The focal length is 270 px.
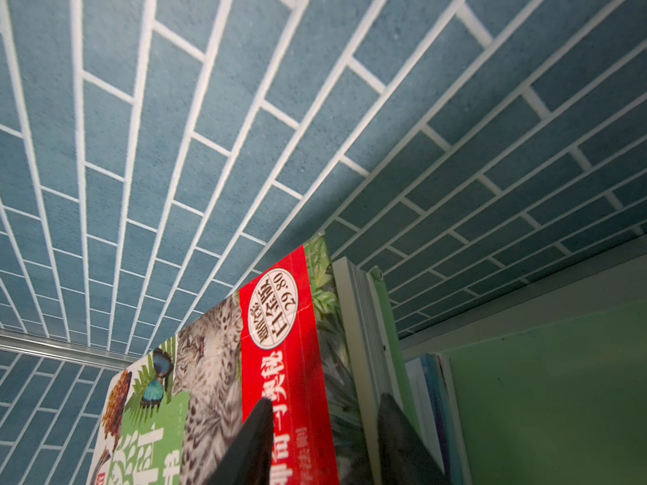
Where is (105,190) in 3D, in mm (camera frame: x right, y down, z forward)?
(-240, -53, 300)

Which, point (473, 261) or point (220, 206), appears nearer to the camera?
point (220, 206)

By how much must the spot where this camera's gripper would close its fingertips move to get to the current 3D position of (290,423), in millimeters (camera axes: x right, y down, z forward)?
(-9, 7, 4)

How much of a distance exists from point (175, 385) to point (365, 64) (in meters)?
0.253

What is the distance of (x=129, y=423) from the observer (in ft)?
0.673

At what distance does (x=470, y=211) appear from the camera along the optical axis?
0.310 m

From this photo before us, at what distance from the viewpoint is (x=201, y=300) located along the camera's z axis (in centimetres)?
47.8

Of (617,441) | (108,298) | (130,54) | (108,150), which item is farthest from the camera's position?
(108,298)

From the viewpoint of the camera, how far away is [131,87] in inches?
8.87

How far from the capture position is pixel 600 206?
0.299 meters

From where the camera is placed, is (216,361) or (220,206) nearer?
(216,361)

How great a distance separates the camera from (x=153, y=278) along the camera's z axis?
16.89 inches

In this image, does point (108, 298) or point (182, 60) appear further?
point (108, 298)

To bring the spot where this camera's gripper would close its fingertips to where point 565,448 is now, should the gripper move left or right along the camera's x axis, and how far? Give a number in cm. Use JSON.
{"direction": "right", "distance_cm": 9.6}

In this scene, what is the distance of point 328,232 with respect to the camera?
0.340 meters

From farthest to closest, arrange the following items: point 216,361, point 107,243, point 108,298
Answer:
point 108,298, point 107,243, point 216,361

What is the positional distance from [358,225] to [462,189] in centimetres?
11.5

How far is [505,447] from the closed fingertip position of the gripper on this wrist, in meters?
0.092

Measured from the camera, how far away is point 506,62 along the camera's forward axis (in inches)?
8.22

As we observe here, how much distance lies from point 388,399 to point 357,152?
8.52 inches

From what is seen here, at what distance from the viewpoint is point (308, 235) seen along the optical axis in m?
0.345

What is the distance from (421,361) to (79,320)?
27.81 inches

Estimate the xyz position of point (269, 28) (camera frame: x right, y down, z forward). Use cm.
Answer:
(-3.8, -14.0, 19.7)

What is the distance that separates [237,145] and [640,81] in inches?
12.76

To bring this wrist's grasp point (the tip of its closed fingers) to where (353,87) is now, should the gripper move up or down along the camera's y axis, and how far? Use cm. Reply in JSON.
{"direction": "up", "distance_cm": 16.9}

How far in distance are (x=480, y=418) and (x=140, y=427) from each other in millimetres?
223

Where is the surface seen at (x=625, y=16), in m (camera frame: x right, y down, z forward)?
(0.198, -0.140, 0.189)
